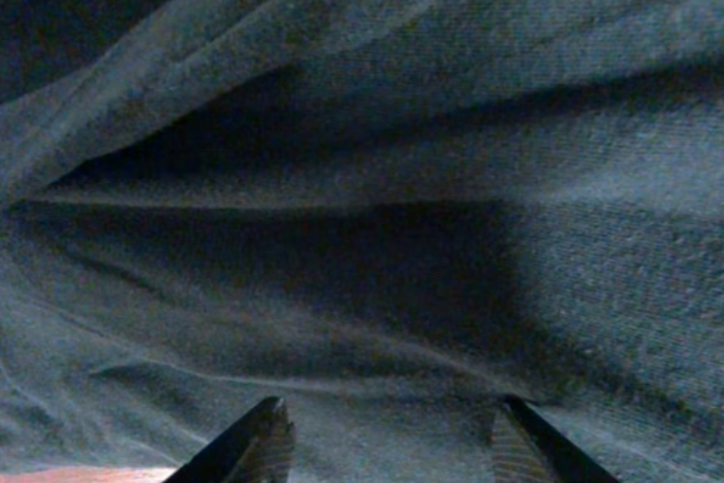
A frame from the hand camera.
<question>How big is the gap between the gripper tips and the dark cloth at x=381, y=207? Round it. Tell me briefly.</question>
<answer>The gap is 4 centimetres.</answer>
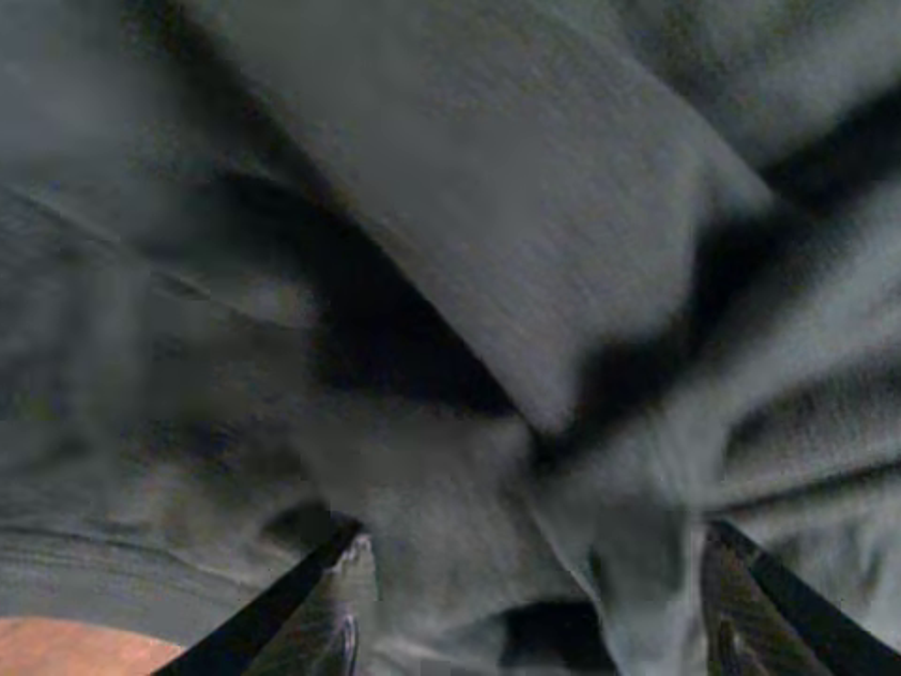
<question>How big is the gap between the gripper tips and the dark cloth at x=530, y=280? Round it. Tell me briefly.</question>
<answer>The gap is 4 centimetres.</answer>
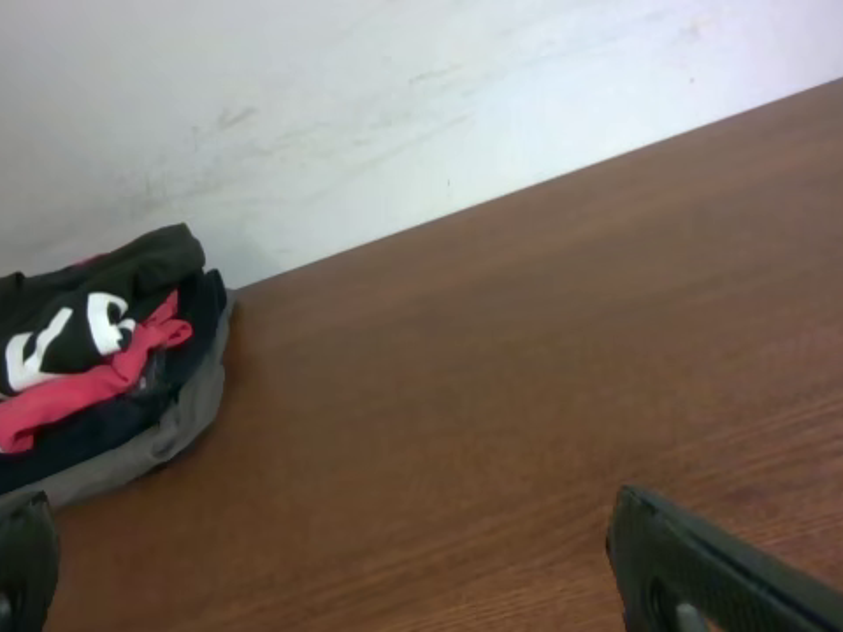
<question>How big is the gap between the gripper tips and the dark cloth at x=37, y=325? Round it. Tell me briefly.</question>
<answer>The gap is 38 centimetres.</answer>
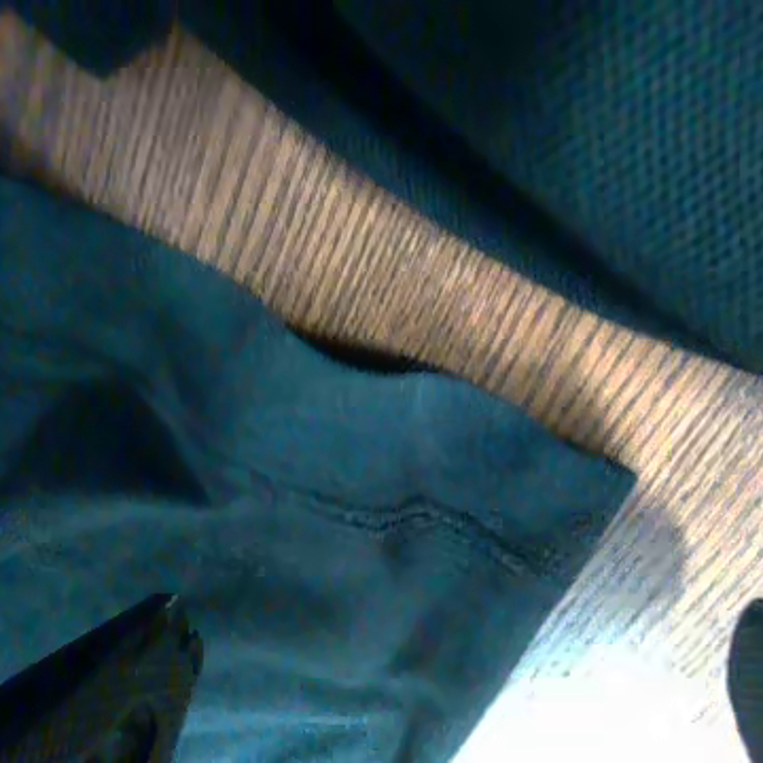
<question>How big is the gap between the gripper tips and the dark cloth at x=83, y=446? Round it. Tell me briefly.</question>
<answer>The gap is 6 centimetres.</answer>
